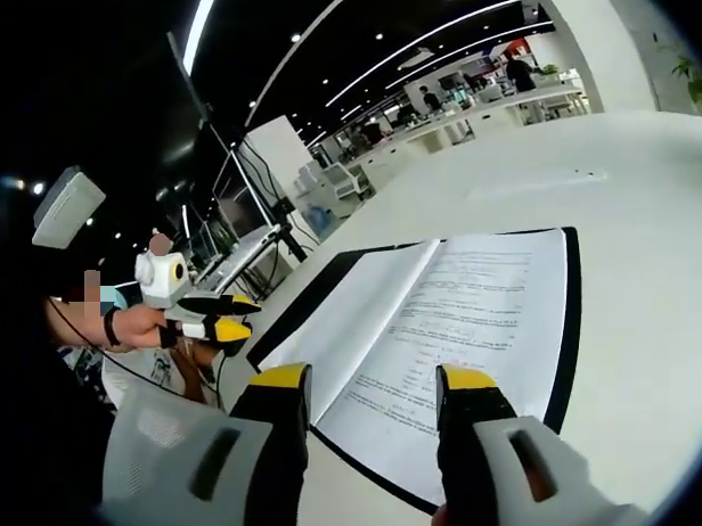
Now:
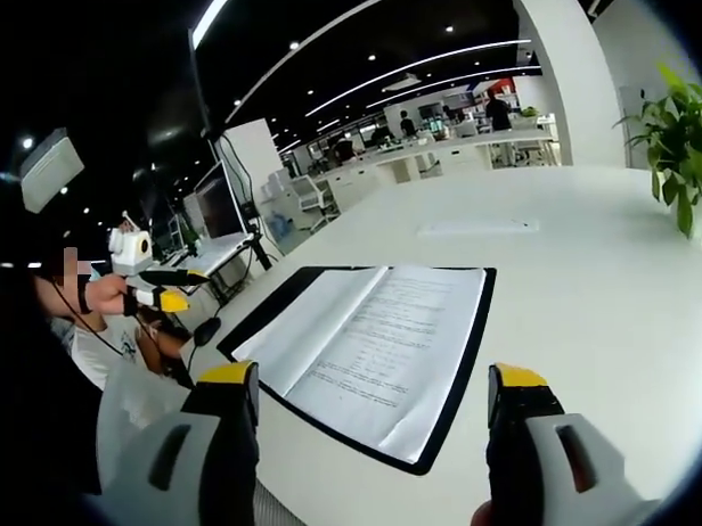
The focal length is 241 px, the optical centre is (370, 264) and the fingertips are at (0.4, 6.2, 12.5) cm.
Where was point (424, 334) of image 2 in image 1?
[503, 328]
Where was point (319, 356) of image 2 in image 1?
[359, 371]
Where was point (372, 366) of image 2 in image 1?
[432, 382]
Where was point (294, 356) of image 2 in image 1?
[330, 368]
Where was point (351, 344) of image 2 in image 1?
[401, 350]
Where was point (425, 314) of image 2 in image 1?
[500, 298]
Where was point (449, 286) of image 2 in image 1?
[524, 255]
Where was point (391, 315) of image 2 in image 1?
[453, 304]
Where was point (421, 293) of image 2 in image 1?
[488, 268]
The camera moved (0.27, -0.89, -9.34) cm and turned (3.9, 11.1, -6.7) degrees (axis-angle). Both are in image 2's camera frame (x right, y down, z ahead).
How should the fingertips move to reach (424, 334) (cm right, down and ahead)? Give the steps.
Same point in image 1: (503, 328)
Lens distortion: too large to triangulate
Depth by eye ≈ 28.8 cm
Right of the camera ≈ 6.8 cm
Down from the camera ≈ 8.8 cm
From the fingertips = (right, down, depth) - fingertips = (6.8, 8.8, 28.8) - (0.4, 6.2, 12.5) = (6.4, 2.6, 16.3) cm
Between the fingers? no
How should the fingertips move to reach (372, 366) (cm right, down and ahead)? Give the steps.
Same point in image 1: (432, 382)
Lens distortion: too large to triangulate
Depth by eye ≈ 26.8 cm
Right of the camera ≈ 0.2 cm
Down from the camera ≈ 12.1 cm
From the fingertips = (right, down, depth) - fingertips = (0.2, 12.1, 26.8) - (0.4, 6.2, 12.5) = (-0.2, 5.9, 14.3) cm
Between the fingers? no
